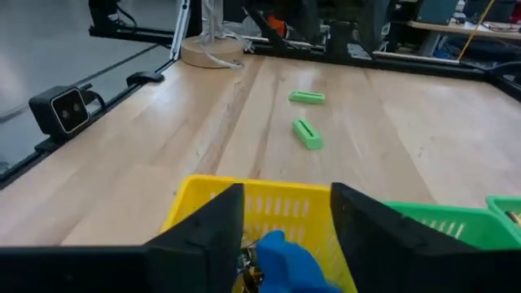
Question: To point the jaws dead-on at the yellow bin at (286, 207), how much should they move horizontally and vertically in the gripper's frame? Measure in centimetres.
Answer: right: 0.9 / down: 5.5

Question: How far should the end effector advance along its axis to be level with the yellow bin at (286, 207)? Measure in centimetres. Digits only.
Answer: 7.4

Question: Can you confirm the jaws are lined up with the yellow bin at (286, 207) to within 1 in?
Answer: no

